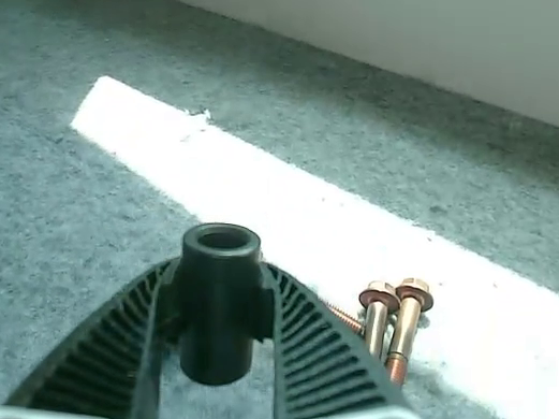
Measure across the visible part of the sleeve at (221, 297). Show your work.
Physical size ~ 3.9 cm
Edge pixels: (221, 224), (221, 385)
Size in pixels = 385 - 224 = 161 px
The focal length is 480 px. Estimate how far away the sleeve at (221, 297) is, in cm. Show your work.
Depth = focal length * physical size / size in pixels = 480 * 3.9 / 161 = 11.6 cm
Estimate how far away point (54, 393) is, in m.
0.081
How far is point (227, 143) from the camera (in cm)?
37.1
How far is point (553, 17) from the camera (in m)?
0.377
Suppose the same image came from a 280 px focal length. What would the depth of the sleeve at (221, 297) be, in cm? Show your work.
Depth = focal length * physical size / size in pixels = 280 * 3.9 / 161 = 6.8 cm
